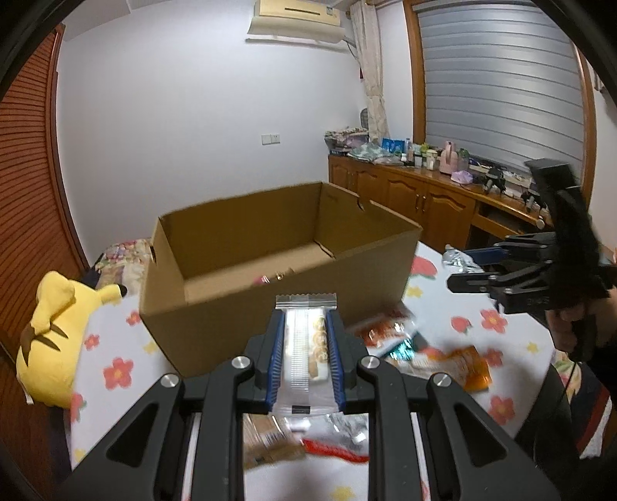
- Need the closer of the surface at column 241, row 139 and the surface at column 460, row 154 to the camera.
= surface at column 460, row 154
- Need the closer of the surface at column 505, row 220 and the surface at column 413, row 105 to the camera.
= surface at column 505, row 220
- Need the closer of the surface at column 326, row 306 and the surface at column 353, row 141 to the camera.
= surface at column 326, row 306
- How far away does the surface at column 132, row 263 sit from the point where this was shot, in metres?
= 0.91
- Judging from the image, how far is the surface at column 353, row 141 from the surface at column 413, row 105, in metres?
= 0.66
